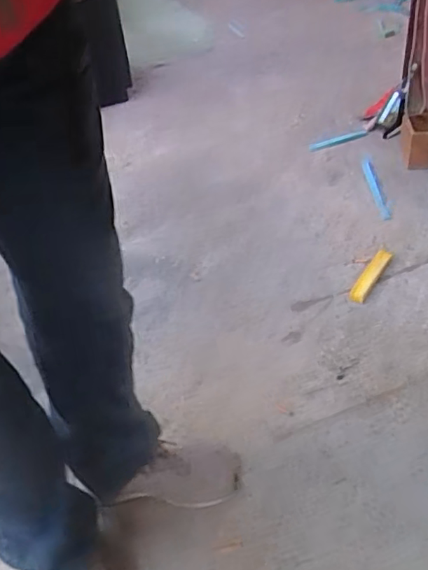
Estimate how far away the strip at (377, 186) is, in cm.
169.0
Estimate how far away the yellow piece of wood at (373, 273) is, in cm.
135.2
